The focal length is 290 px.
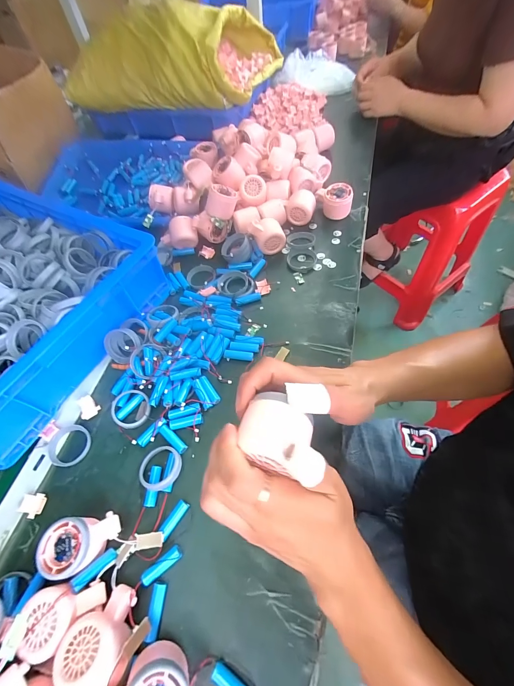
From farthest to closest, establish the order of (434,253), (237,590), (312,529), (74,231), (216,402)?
(434,253) > (74,231) > (216,402) > (237,590) > (312,529)

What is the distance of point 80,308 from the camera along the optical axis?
431mm

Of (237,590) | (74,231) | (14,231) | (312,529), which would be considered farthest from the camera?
(74,231)

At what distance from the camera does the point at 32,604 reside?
0.30m

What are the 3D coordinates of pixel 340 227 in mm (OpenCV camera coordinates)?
(175, -247, 632)

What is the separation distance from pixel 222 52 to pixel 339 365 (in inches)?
42.67

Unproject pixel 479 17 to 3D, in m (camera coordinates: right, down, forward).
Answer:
(0.492, -0.725, 0.663)

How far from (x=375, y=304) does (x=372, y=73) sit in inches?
31.01

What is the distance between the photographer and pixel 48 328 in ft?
1.37

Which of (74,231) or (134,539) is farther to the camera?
(74,231)

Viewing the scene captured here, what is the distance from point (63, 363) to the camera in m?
0.47

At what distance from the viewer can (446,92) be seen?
67.7 cm

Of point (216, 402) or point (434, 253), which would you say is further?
point (434, 253)

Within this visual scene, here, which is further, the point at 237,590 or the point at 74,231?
the point at 74,231

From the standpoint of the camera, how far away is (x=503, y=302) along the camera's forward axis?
128.6 cm

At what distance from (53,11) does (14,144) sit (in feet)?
2.74

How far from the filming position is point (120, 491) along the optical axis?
15.95 inches

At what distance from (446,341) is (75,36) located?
1.70 metres

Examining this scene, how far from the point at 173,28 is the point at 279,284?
2.555ft

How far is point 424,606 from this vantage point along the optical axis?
36.2 cm

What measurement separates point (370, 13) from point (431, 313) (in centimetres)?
125.6

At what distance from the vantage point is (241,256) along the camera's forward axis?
58.6 cm

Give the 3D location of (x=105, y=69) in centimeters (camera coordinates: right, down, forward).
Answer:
(-41.4, -74.7, 77.1)
